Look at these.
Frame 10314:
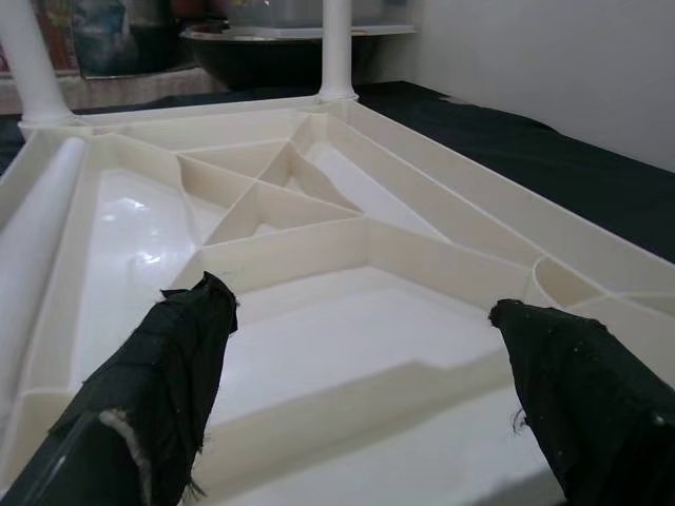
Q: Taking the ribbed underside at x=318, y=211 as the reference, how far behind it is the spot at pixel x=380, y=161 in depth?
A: 8.7cm
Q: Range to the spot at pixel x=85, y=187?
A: 30.4cm
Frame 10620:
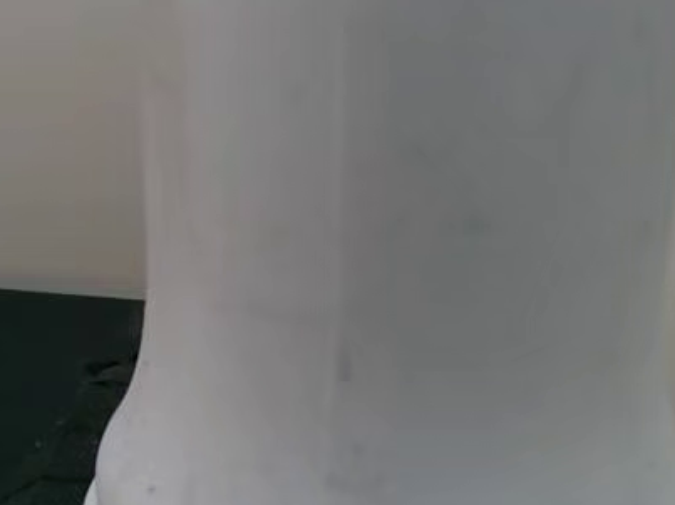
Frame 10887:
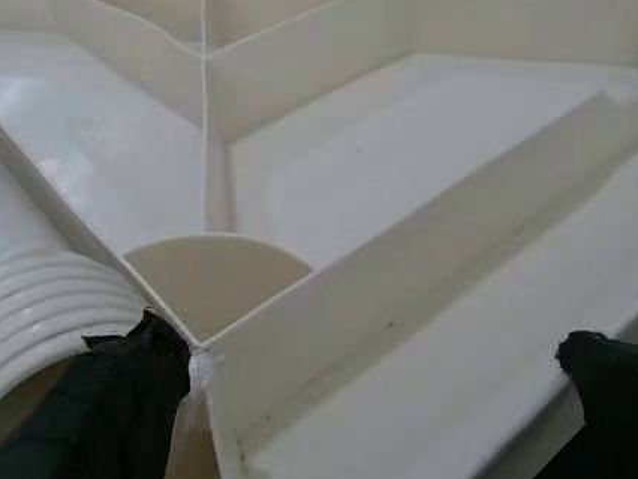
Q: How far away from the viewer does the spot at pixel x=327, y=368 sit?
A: 12.6cm
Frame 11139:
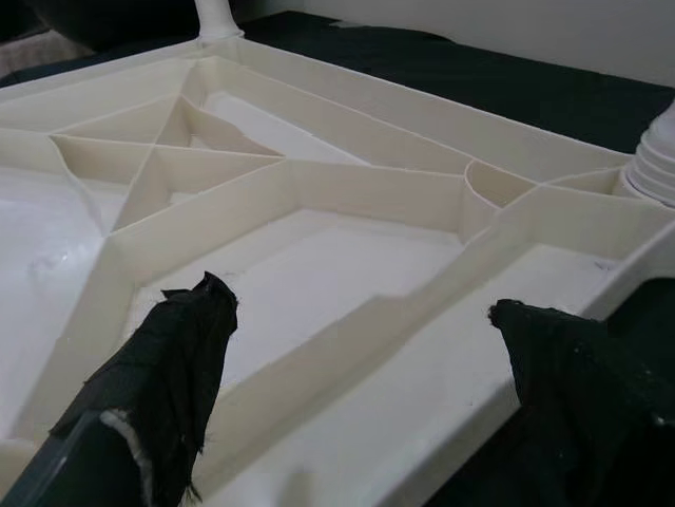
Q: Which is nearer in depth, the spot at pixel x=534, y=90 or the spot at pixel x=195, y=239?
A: the spot at pixel x=195, y=239
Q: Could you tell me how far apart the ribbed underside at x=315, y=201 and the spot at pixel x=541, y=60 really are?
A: 32.9cm
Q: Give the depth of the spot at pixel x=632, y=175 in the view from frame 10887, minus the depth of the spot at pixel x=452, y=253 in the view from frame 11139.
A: -3.2cm
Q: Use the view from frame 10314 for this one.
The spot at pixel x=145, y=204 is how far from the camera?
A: 29.6cm
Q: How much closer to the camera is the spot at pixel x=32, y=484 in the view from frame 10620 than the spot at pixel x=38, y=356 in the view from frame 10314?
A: 8.6cm
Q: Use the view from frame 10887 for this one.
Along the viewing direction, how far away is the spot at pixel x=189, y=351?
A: 9.8cm
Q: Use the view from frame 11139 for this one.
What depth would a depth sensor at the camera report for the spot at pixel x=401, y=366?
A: 15.1cm
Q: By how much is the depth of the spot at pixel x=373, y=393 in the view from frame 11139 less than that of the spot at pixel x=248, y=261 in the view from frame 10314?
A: 7.5cm
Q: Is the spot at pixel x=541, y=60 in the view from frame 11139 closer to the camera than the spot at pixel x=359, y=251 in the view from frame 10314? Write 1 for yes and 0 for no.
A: 0
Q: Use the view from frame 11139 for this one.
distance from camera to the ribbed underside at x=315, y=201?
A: 23.4cm
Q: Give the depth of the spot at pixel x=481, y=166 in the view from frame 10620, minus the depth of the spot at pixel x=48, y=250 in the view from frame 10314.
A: -14.9cm
